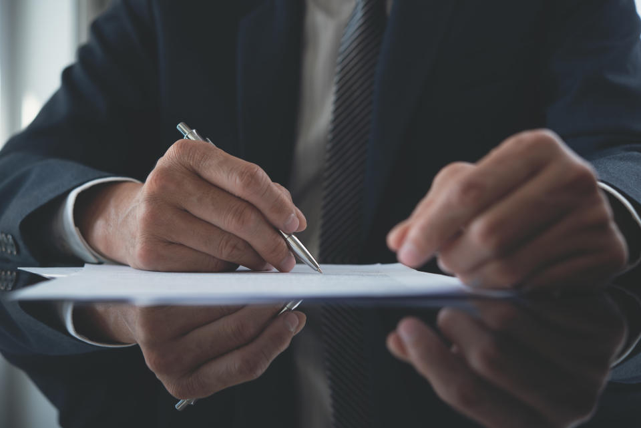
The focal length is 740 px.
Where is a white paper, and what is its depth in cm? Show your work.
Pixel: (240, 284)
Edge pixels: (10, 297), (461, 284)
Size in the image = √((461 − 10)² + (297 − 284)²) = 451 px
Real size ≈ 27.0 cm
Distance = focal length × real size ÷ size in the image = 740 × 27.0 ÷ 451 = 44.3 cm
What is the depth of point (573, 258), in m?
0.453
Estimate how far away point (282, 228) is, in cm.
55.0
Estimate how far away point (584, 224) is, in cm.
44.5
